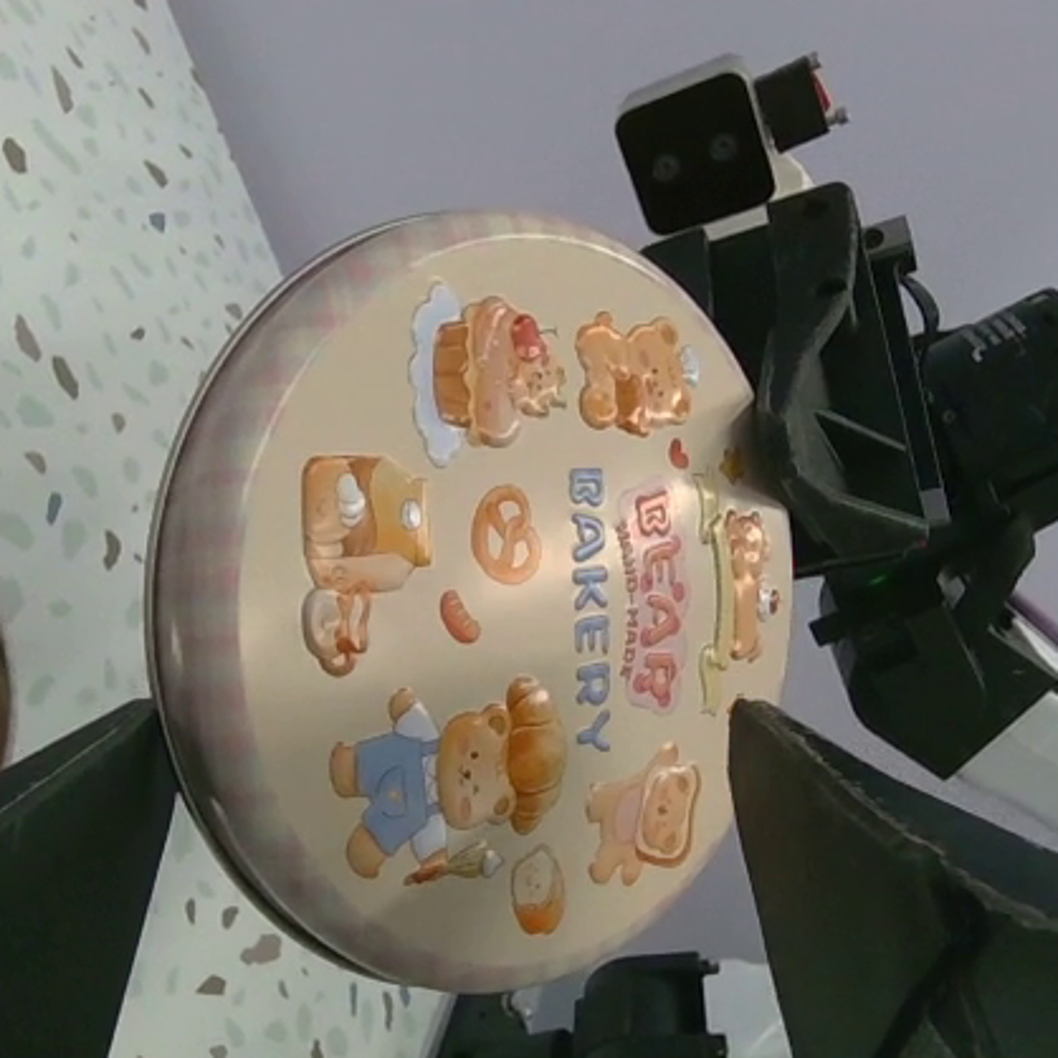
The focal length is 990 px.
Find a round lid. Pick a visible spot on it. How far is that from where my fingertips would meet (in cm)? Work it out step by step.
Where the fingertips would meet: at (450, 720), depth ≈ 14.8 cm
Round lid: at (474, 550), depth ≈ 15.4 cm
Forward = object depth - fingertip depth = 15.4 - 14.8 = 0.6 cm
Right of the fingertips ≈ 0.3 cm
Down from the fingertips ≈ -2.5 cm
Total distance = sqrt(forward^2 + right^2 + down^2) = sqrt(0.6^2 + 0.3^2 + (-2.5)^2) = 2.6 cm
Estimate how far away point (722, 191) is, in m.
0.300
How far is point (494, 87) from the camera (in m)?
0.676
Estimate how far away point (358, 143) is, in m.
0.703
